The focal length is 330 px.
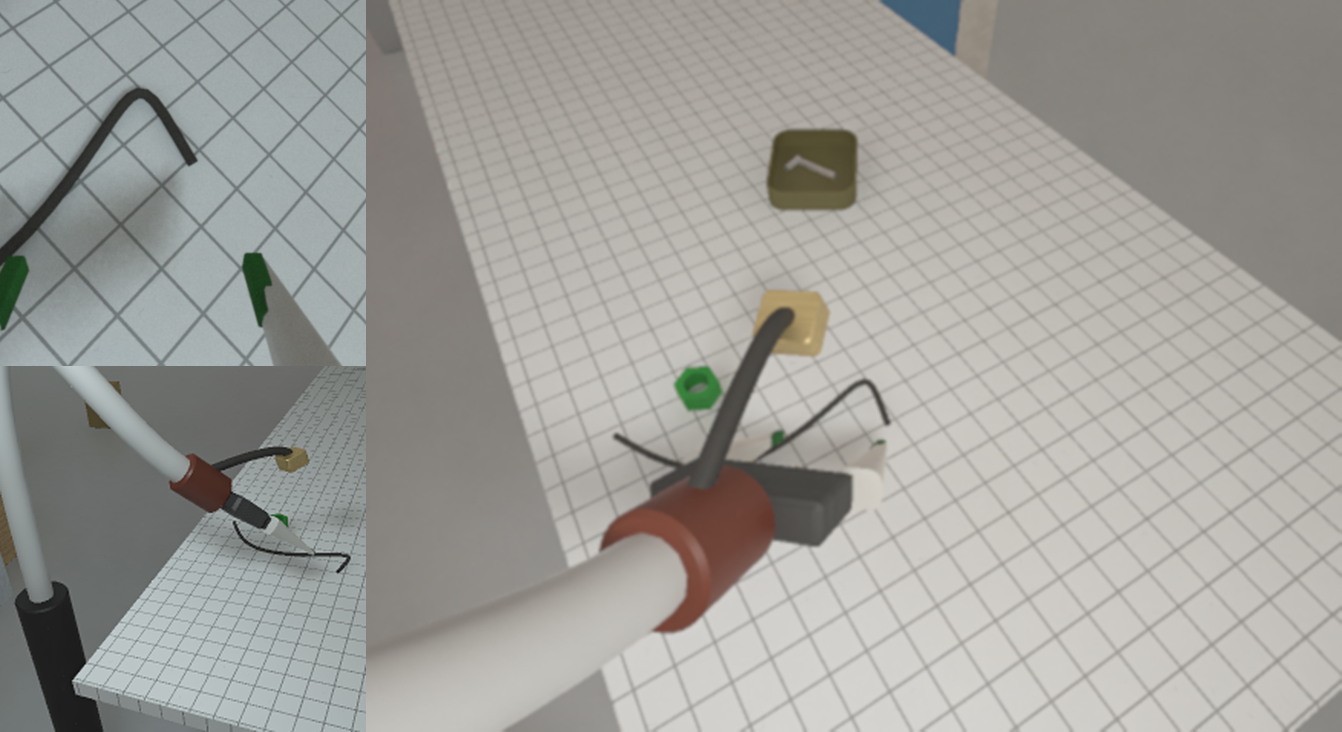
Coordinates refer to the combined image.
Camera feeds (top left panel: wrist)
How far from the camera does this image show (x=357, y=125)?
23.8 cm

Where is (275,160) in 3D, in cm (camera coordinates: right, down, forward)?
(5.8, -1.4, 21.5)

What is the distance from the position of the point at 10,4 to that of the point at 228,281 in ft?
0.687

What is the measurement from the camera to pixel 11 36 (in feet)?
0.612

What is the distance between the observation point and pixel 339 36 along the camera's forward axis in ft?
0.824

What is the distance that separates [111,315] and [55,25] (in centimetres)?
17.2

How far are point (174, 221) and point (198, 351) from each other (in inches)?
2.69

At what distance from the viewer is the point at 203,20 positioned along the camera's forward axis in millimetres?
224

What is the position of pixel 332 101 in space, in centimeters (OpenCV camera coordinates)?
(10.3, -5.7, 23.7)

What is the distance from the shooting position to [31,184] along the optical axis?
0.173 metres

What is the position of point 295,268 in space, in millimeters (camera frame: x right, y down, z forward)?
(65, 50, 204)

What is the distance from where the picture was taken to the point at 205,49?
0.219m

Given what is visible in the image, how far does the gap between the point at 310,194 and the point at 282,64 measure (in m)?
0.092

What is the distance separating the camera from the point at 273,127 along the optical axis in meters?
0.220

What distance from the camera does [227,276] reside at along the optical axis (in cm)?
19.2

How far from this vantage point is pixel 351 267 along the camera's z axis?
0.213 meters
